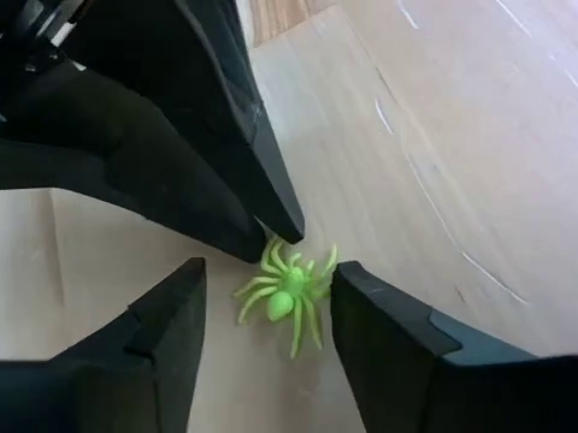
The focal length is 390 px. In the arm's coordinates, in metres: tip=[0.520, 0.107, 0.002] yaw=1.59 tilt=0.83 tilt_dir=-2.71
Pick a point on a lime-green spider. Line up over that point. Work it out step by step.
Lime-green spider: pixel (295, 288)
Where the gripper would land: (276, 281)
Error right in the image ≈ 0.006 m
Error up in the image ≈ -0.003 m
Image right, in the arm's axes = (cos(yaw), sin(yaw)) = (cos(1.59), sin(1.59)) = (-0.019, 1.000)
Image up, in the arm's axes = (-sin(yaw), cos(yaw)) = (-1.000, -0.019)
Move = error right × image right + error up × image up = 0.006 × (-0.019, 1.000) + (-0.003) × (-1.000, -0.019) = (0.003, 0.006) m
Target = tip + move = (0.520, 0.107) + (0.003, 0.006) = (0.523, 0.113) m
Length of the move = √(0.003² + 0.006²) = 0.007 m
Lined up before the move (within 0.02 m)? 0.007 < 0.02, so yes
